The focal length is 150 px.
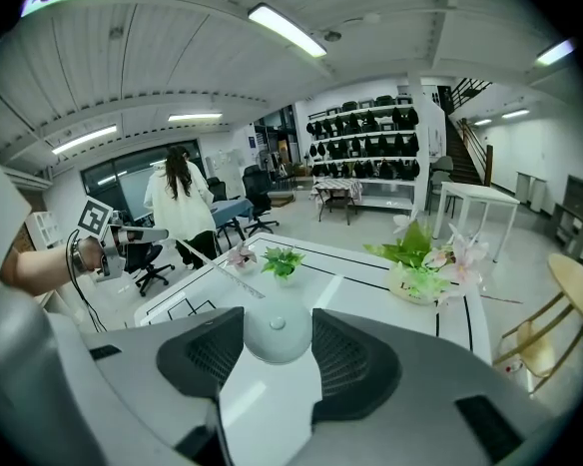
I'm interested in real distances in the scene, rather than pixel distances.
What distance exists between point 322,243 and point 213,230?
142.7 centimetres

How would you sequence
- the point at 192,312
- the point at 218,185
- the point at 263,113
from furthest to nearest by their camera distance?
the point at 263,113 > the point at 218,185 > the point at 192,312

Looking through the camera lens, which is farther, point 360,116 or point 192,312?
point 360,116

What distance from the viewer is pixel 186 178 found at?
1.019 metres

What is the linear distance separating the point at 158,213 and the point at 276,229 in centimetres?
196.9

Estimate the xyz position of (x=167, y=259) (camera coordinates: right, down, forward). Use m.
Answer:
(-2.278, 0.500, 2.232)

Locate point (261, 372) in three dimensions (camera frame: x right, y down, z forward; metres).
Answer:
(-0.047, 0.238, 0.197)

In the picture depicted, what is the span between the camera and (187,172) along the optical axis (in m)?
1.025

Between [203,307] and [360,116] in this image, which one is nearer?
[203,307]

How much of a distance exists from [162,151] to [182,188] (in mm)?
4168

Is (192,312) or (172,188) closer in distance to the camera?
(192,312)

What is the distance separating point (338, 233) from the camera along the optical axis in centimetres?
226.1

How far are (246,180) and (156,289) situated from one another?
2.278 m

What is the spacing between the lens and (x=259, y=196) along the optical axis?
7.754 ft

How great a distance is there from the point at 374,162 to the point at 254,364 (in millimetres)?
3170

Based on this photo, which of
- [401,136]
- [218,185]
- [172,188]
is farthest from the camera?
[218,185]

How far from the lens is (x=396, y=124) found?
1.913 meters

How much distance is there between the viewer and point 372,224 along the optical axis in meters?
2.389

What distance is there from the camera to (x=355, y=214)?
9.324 ft

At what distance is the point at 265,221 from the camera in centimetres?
323.5

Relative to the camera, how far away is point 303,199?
14.258 ft

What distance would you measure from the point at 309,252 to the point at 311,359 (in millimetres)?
327

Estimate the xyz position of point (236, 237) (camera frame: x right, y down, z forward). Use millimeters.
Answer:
(-1011, 91, 2631)
